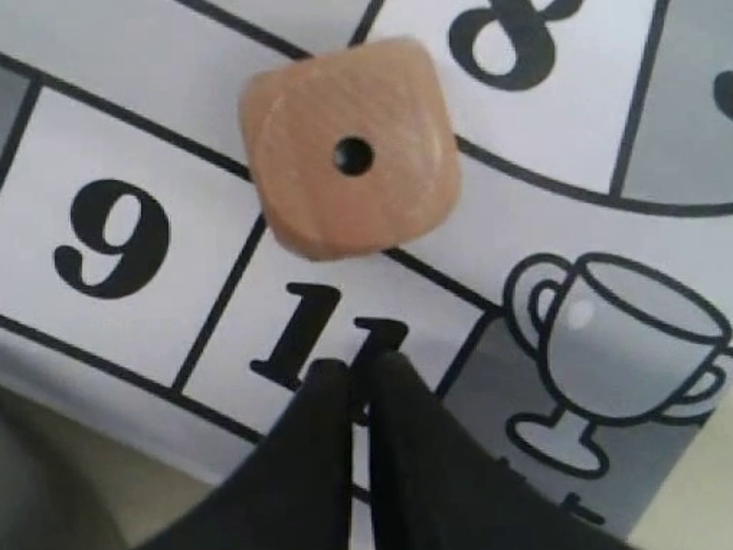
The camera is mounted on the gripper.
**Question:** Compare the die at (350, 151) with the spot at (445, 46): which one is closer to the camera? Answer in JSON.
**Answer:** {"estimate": "die at (350, 151)"}

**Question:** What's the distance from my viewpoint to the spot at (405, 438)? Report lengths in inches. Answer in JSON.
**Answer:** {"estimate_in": 3.5}

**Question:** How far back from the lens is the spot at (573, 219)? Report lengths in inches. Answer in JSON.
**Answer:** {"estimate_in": 5.2}

